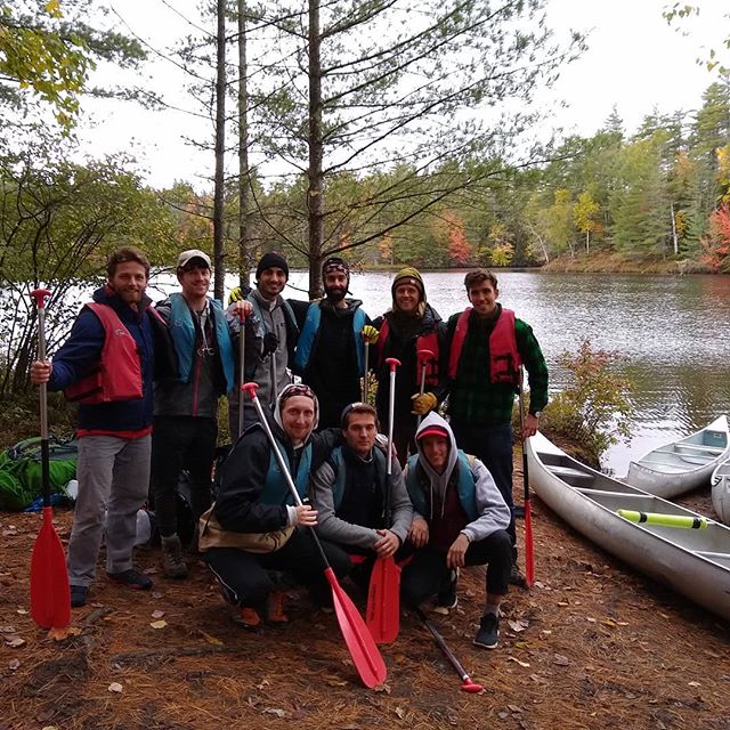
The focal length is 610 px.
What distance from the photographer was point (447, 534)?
3516mm

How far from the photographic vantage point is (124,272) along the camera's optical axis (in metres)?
3.17

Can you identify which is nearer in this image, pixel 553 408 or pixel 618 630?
pixel 618 630

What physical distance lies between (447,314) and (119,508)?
16.9 m

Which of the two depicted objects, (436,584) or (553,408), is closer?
(436,584)

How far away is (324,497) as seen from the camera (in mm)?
3312

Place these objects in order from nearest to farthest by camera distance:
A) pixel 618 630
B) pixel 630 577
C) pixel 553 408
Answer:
pixel 618 630, pixel 630 577, pixel 553 408

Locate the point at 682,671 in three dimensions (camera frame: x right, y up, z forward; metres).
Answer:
(1.80, -1.73, 3.44)

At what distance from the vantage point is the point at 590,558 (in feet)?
17.1

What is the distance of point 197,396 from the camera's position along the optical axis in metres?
3.56

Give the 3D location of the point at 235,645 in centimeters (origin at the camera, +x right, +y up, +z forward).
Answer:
(-64, -139, 302)

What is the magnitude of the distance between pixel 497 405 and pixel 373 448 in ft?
3.41

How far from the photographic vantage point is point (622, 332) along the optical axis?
67.3ft

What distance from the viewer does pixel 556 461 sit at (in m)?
7.30

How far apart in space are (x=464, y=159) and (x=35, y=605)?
5101mm

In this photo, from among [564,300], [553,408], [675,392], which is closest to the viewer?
[553,408]

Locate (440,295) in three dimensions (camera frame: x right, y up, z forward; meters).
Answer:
(3.12, 2.84, 25.05)

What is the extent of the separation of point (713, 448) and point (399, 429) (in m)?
6.75

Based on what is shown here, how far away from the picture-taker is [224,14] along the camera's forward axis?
6.87m

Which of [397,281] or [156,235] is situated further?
[156,235]

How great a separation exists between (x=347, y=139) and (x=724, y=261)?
41679mm

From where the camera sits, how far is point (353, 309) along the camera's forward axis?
4.20 meters

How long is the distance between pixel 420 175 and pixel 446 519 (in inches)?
155
